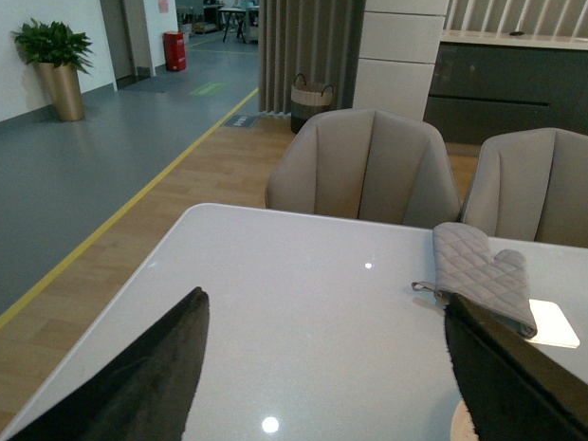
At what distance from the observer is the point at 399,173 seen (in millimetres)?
883

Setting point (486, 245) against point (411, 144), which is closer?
point (486, 245)

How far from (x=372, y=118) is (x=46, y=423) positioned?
0.880 m

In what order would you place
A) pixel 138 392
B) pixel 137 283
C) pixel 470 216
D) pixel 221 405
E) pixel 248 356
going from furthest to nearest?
pixel 470 216 → pixel 137 283 → pixel 248 356 → pixel 221 405 → pixel 138 392

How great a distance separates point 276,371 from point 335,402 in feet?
0.273

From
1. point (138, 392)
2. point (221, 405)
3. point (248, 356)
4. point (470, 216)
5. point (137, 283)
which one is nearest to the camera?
point (138, 392)

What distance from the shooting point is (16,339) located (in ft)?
4.375

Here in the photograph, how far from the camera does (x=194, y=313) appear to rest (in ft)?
0.291

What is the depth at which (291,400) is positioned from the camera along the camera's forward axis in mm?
442

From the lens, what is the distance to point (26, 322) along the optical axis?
139.8 centimetres

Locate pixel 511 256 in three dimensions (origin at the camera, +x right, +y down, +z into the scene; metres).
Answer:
(0.389, 0.064, 0.674)

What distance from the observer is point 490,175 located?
858 millimetres

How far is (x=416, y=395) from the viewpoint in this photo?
17.86 inches

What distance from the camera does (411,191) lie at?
890mm

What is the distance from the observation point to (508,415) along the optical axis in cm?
7.3

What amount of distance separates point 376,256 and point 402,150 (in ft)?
0.954

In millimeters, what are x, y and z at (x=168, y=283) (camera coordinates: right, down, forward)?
(-209, 104, 626)

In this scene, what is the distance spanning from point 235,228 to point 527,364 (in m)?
0.738

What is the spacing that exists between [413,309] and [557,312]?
8.88 inches

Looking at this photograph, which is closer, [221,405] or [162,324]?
[162,324]

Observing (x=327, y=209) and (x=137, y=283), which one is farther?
(x=327, y=209)

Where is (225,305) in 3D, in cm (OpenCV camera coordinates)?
(-10.6, 13.2, 58.4)
